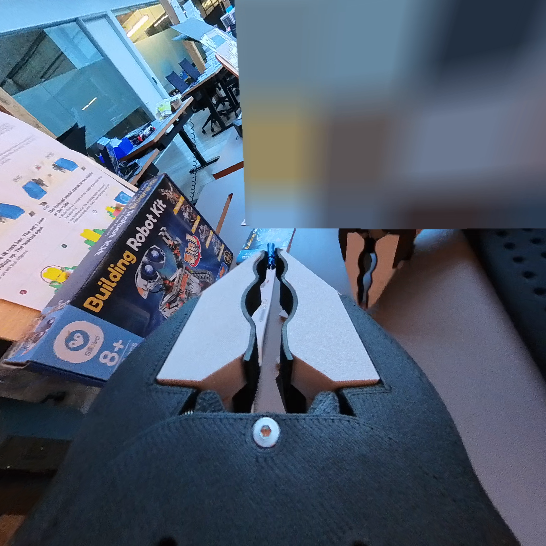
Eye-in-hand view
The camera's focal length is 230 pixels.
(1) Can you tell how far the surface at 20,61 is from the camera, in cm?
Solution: 341.6 centimeters
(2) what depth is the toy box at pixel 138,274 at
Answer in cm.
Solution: 32.3 centimeters
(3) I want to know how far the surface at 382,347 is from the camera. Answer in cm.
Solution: 7.4 centimeters
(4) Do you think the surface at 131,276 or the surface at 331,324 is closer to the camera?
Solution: The surface at 331,324
